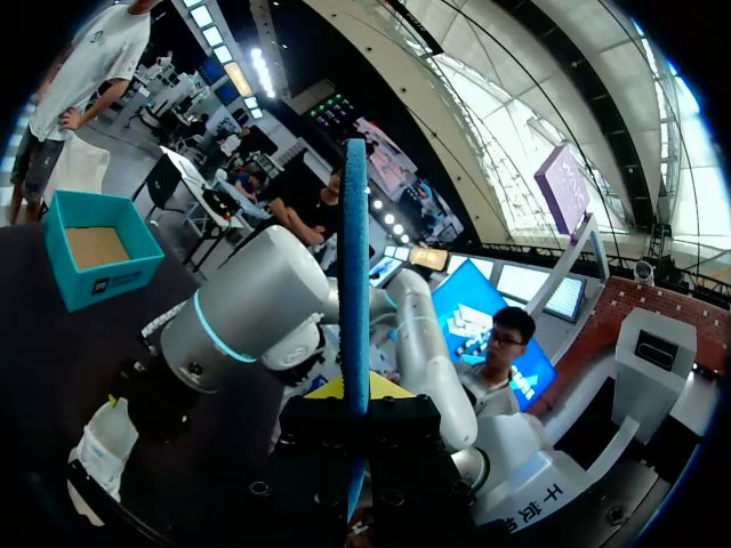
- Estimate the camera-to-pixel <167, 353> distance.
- about 0.2 meters
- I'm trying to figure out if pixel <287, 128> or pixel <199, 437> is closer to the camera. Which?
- pixel <199, 437>
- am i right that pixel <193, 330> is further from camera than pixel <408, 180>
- no
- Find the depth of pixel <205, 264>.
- about 2.2 meters
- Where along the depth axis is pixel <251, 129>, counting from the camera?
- about 4.9 meters
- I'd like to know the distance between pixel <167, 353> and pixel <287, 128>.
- about 6.9 meters
